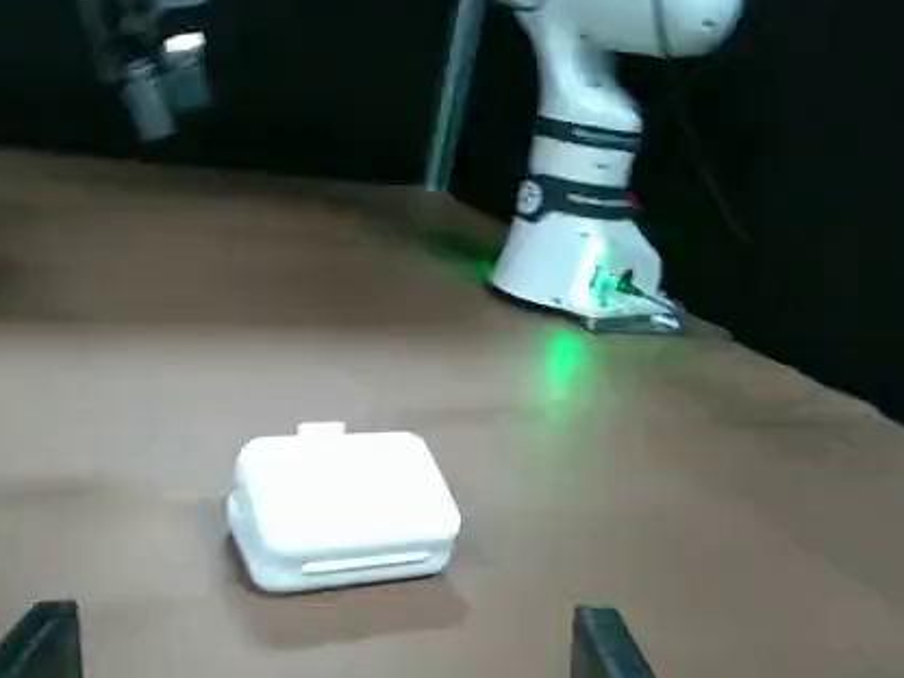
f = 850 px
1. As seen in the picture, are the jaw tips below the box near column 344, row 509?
yes
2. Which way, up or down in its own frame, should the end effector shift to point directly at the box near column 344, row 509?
down
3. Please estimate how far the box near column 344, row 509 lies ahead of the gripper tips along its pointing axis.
25.2 centimetres
